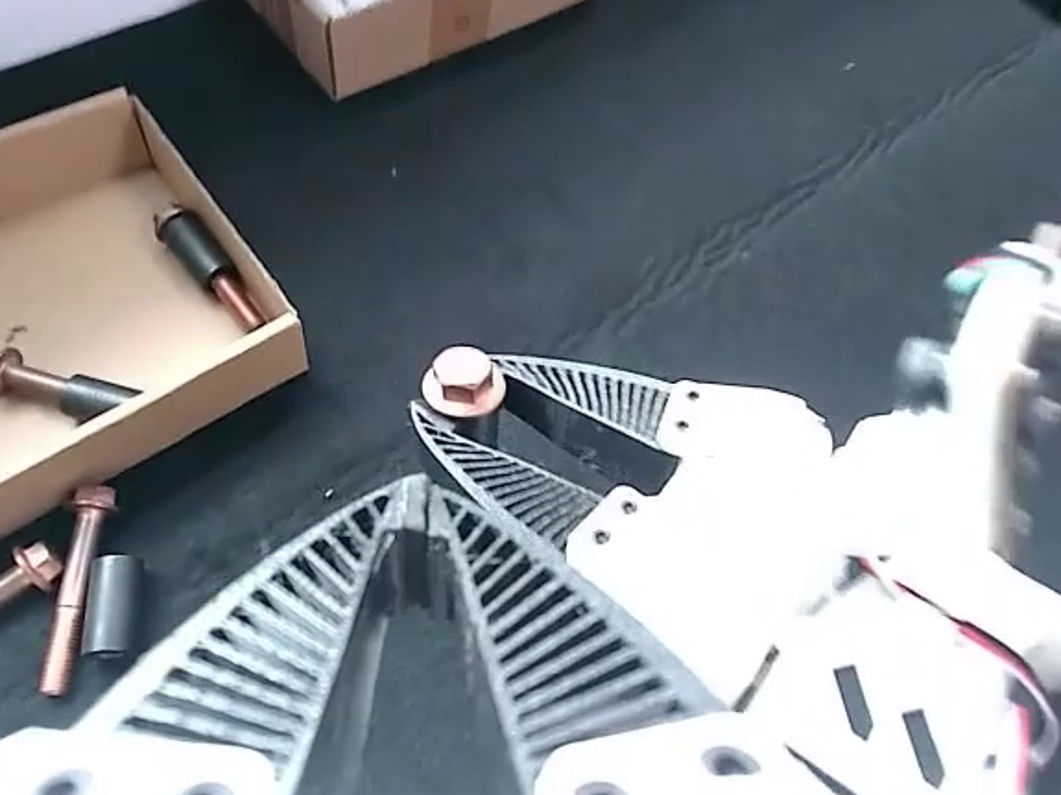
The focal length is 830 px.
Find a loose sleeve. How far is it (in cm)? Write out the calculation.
Pixel: (111, 602)
Endpoints: (108, 660), (120, 553)
Apparent size = √((120 - 108)² + (660 - 553)²) = 108 px
Actual size ≈ 3.9 cm
Distance from the camera = focal length · actual size / apparent size = 830 · 3.9 / 108 = 30.0 cm
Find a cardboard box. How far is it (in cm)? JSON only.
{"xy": [270, 356], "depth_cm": 35.4}
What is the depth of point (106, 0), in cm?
45.4
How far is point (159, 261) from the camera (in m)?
0.406
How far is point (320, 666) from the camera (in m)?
0.091
